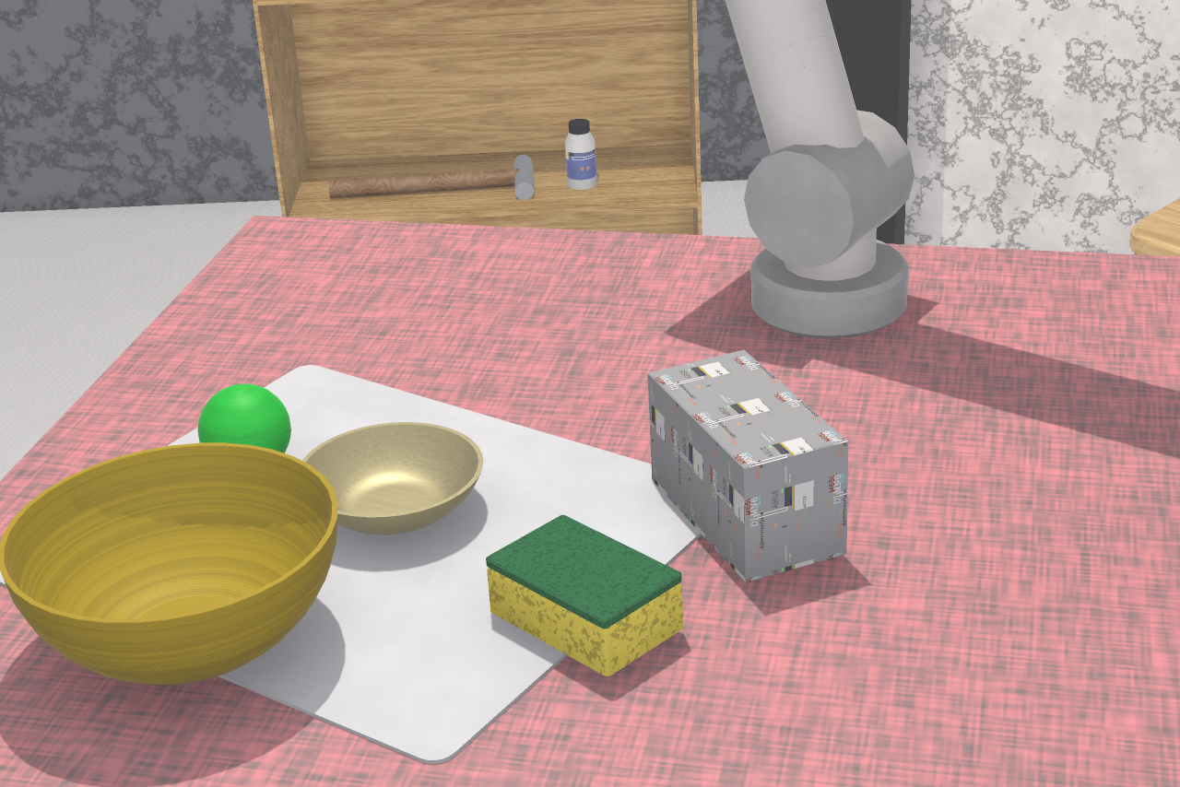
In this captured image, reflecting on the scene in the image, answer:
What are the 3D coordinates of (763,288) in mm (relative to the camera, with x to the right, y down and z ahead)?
(121, -73, 1334)

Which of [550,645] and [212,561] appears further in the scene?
[212,561]

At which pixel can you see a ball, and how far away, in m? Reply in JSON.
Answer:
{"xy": [245, 418], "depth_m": 1.160}

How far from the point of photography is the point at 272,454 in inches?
42.17

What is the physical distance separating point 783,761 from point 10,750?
38.7cm

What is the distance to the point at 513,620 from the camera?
3.385 ft

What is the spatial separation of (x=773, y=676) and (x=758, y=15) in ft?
1.579

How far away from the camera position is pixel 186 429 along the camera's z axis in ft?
4.118

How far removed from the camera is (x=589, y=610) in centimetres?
98.1

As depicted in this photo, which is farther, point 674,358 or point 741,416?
point 674,358

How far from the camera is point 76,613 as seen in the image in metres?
1.038

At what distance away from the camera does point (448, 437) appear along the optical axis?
1170mm

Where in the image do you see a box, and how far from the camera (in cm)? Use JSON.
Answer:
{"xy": [749, 464], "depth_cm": 102.8}

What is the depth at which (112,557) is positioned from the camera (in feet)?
3.513

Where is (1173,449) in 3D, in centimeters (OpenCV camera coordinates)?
(35.5, 3.4, 117.0)

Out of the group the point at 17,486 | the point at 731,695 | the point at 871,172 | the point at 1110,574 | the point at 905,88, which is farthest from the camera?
the point at 905,88

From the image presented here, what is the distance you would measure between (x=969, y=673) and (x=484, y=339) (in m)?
0.489

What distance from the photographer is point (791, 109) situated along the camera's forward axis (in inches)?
50.42

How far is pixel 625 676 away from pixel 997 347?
436 millimetres
